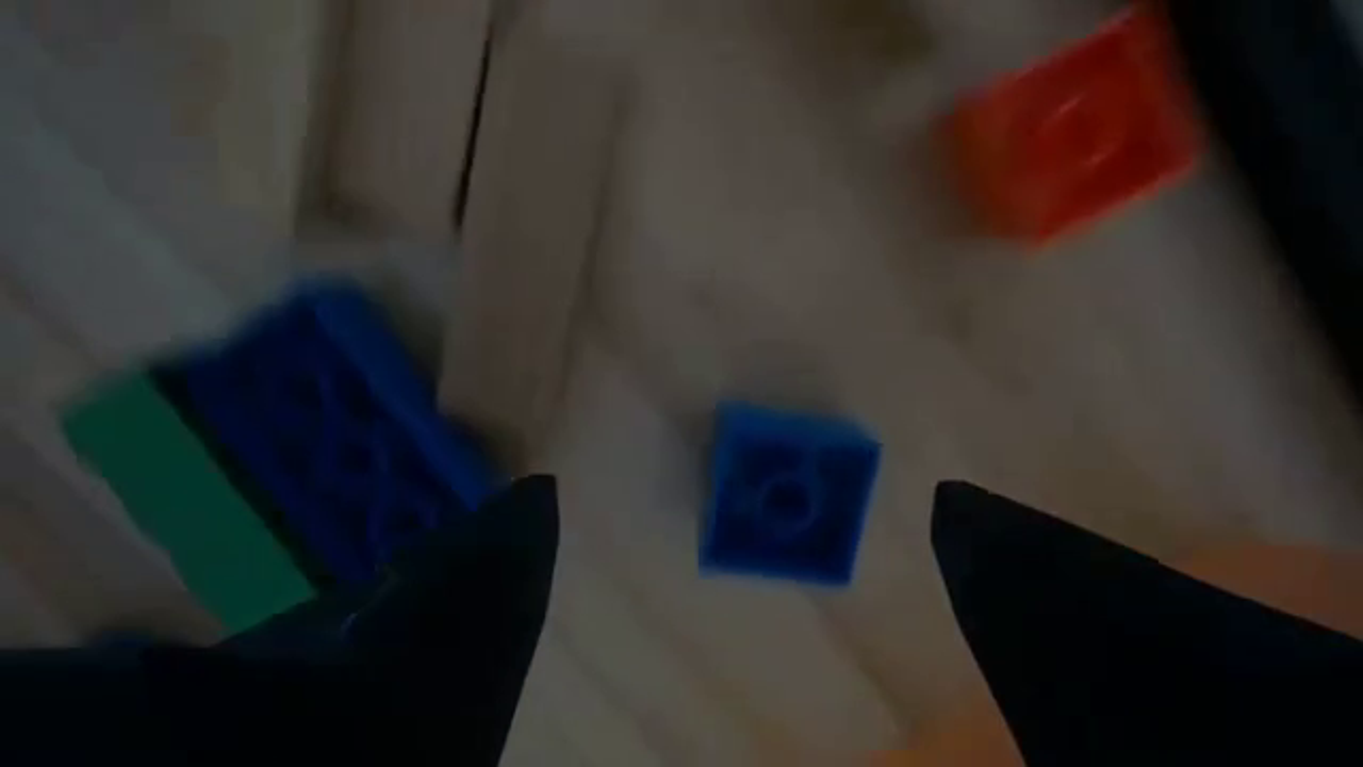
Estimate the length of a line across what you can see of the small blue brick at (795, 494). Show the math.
True size ~ 3.2 cm
Edge pixels: (709, 484), (868, 504)
Size in pixels = sqrt((868 - 709)**2 + (504 - 484)**2) = 160 px
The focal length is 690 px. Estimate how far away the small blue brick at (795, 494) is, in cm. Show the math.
Depth = focal length * true size / size in pixels = 690 * 3.2 / 160 = 13.8 cm
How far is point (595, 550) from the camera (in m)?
0.165
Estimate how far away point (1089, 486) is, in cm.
16.4
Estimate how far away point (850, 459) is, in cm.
13.6
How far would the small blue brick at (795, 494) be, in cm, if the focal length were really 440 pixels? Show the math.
Depth = focal length * true size / size in pixels = 440 * 3.2 / 160 = 8.8 cm
